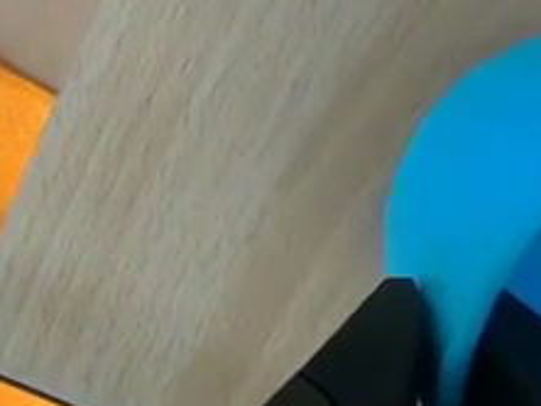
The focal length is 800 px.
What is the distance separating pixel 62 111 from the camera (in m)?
0.17

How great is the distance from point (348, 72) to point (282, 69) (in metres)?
0.01

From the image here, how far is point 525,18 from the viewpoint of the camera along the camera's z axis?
0.16 m

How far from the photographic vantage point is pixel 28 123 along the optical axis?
31.9 centimetres

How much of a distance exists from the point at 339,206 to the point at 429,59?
36 mm

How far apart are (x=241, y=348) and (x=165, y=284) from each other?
0.02m

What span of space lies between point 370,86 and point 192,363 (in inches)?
2.83

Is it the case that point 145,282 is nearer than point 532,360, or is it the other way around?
point 532,360

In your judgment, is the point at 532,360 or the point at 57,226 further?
the point at 57,226

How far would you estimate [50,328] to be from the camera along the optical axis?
178 millimetres

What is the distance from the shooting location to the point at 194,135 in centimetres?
16.5

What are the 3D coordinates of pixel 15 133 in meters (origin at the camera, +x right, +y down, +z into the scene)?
(-0.098, -0.028, 0.320)

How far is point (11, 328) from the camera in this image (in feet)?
0.59

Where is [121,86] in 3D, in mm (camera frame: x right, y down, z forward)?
(-30, -24, 164)

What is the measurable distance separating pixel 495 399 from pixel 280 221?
9.3cm

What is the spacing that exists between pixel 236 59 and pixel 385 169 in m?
0.04

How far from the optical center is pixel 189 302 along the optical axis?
6.87 inches

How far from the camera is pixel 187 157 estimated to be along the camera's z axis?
0.17m

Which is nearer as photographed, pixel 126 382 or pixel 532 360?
pixel 532 360

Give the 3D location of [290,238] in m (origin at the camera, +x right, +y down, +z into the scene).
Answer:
(0.005, 0.007, 0.170)

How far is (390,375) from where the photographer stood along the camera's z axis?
7.3 cm
